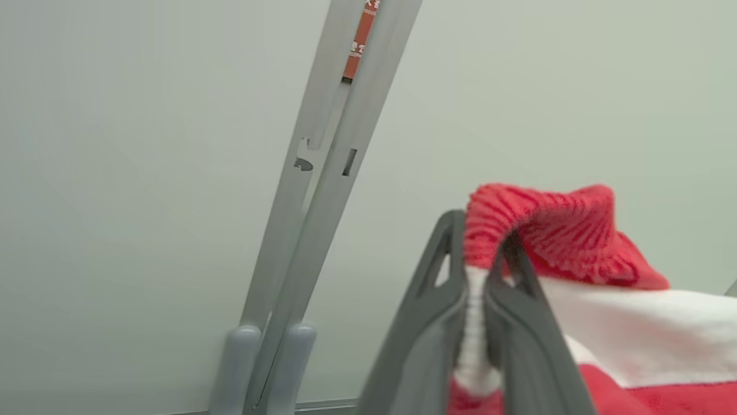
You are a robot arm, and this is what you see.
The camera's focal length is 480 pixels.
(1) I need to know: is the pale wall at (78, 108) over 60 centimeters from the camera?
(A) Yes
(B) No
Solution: (B)
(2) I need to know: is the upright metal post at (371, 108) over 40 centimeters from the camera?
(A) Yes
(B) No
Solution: (A)
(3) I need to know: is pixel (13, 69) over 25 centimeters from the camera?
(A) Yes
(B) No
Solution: (A)
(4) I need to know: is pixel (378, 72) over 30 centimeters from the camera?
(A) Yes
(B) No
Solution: (A)
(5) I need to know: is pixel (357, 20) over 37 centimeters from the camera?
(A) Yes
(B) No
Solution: (A)
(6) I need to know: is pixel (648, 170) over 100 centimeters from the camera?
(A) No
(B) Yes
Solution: (A)
